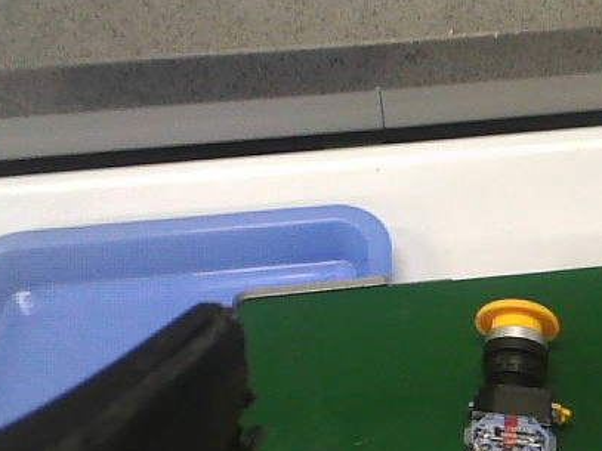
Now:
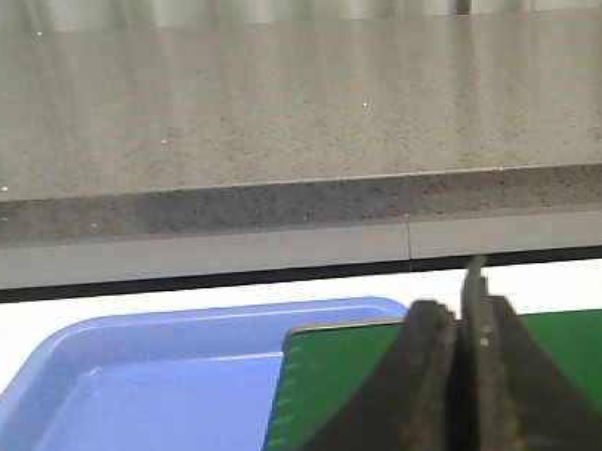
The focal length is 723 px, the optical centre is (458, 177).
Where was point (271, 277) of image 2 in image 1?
[220, 151]
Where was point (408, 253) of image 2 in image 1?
[380, 124]
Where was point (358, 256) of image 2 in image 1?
[322, 128]
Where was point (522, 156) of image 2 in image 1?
[522, 10]
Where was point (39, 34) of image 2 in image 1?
out of view
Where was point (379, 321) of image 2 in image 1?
[349, 281]
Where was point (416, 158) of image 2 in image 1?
[387, 13]
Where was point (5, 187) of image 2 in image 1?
out of view
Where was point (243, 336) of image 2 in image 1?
[191, 254]
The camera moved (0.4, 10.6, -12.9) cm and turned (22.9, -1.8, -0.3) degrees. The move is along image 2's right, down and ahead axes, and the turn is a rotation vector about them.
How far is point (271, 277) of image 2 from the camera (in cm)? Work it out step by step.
In image 1: (220, 151)
Lens distortion: small
Without the rotation = (220, 151) rotated by (-22.9, 1.8, 0.3) degrees = (229, 450)
Disparity in y = 450 - 277 = 173 px
Pixels from centre = 450 - 177 = 273 px
Depth = (focal length * move down - pixels from centre * move ahead) / disparity = (723 * 10.6 - 273 * (-12.9)) / 173 = (7663.8 - (-3521.7)) / 173 = 11185.5 / 173 = 64.7 cm
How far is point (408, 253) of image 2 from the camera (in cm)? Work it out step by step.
In image 1: (380, 124)
Lens distortion: small
Without the rotation = (380, 124) rotated by (-22.9, 1.8, 0.3) degrees = (399, 421)
Disparity in y = 421 - 253 = 168 px
Pixels from centre = 421 - 177 = 244 px
Depth = (focal length * move down - pixels from centre * move ahead) / disparity = (723 * 10.6 - 244 * (-12.9)) / 168 = (7663.8 - (-3147.6)) / 168 = 10811.4 / 168 = 64.4 cm
